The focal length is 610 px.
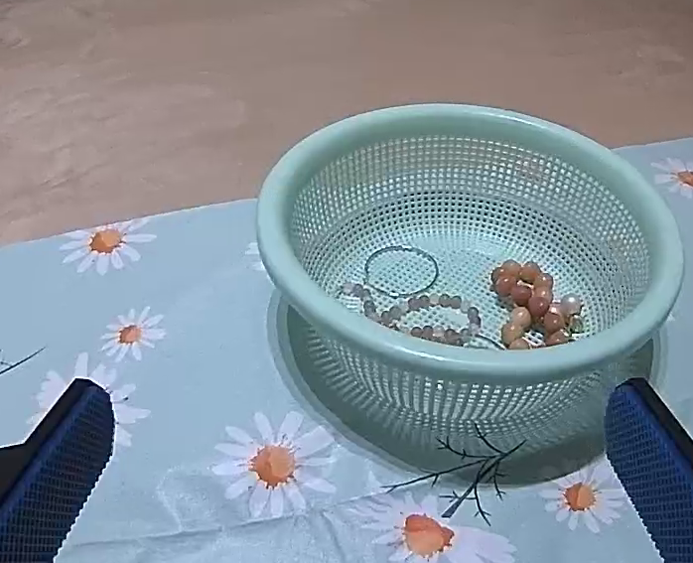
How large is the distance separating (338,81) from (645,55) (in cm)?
36.4

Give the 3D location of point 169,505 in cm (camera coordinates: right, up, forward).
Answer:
(-7.9, -10.3, 25.6)

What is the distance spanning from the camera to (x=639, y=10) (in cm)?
72.7

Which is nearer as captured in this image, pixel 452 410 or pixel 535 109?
pixel 452 410

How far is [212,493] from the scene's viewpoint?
0.26 m

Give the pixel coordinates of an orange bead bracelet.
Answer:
(530, 302)

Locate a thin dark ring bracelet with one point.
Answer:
(403,266)

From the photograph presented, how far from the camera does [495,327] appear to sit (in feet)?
1.08

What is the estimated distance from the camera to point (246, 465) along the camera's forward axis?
0.27 metres

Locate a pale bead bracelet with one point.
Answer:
[418, 314]

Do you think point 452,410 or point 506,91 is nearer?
point 452,410

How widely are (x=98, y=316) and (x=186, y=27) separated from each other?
1.605 feet

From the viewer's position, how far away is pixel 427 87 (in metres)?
0.54

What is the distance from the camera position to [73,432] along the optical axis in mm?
98

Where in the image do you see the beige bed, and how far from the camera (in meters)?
(258,42), 0.639 meters

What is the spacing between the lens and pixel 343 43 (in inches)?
24.71

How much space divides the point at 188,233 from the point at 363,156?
12.5 cm

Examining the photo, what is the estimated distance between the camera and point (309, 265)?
13.01 inches

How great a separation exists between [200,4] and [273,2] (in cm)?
10.8

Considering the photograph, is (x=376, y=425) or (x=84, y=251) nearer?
(x=376, y=425)

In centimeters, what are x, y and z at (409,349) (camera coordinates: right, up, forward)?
(2.3, -2.5, 22.1)

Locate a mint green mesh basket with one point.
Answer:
(595,202)
